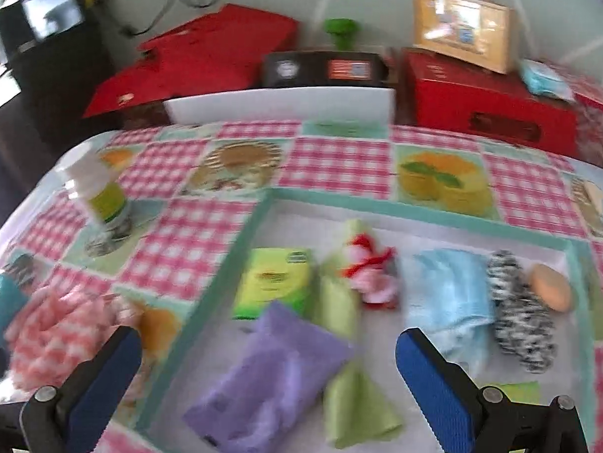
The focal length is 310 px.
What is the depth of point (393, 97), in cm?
38.2
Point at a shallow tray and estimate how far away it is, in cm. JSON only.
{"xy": [256, 231], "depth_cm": 26.3}
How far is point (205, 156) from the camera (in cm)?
39.0
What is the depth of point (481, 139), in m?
0.312
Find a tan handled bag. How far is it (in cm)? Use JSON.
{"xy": [461, 25], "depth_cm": 36.0}
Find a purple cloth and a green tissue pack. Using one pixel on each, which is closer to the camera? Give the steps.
Purple cloth: pixel (265, 391), depth ≈ 16.1 cm
Green tissue pack: pixel (275, 281), depth ≈ 20.7 cm
Compare the depths: 16.1 < 20.7
Closer: purple cloth
